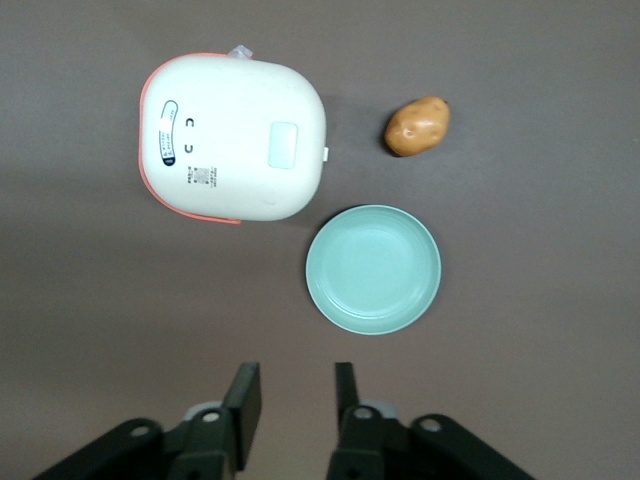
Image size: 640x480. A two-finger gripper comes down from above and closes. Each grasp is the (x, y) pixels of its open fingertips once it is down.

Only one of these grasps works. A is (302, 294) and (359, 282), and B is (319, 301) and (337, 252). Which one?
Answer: A

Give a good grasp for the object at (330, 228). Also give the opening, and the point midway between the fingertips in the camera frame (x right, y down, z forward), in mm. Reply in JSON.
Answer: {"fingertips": [[305, 296], [356, 275]], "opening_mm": 84, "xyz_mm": [10, 69, 590]}

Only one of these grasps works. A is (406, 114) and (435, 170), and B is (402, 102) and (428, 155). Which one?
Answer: B

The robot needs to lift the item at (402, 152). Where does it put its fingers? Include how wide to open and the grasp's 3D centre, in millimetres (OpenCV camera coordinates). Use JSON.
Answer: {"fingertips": [[402, 99], [429, 157]], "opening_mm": 86, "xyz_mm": [126, -154, 529]}

